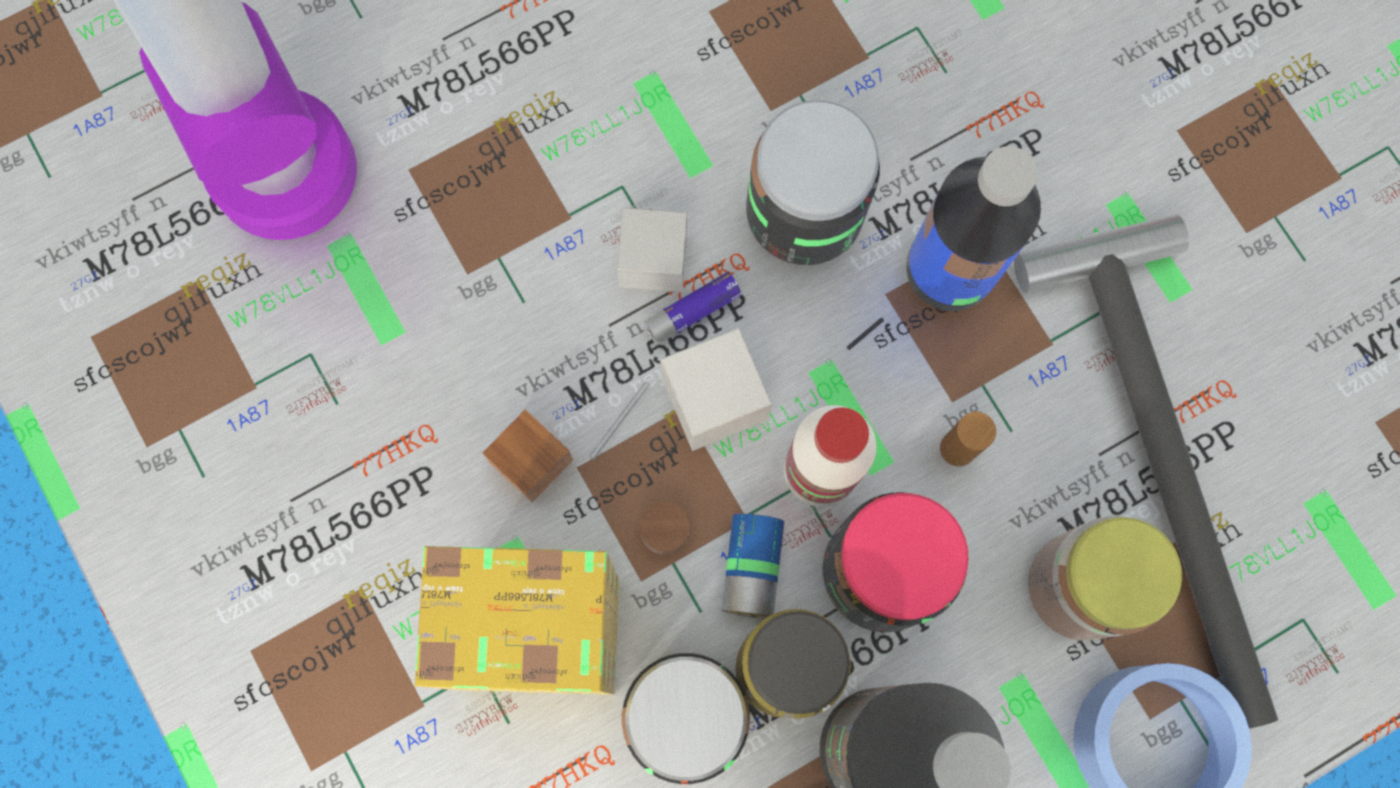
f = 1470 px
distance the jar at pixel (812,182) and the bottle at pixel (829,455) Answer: Best guess: 17.4 centimetres.
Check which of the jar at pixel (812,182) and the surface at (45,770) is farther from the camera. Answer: The surface at (45,770), it's more distant.
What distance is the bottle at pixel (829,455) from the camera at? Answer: It's roughly 82.5 centimetres from the lens.
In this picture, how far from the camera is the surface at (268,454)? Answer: Roughly 95.1 centimetres from the viewpoint.
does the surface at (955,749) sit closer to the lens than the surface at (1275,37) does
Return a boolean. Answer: true
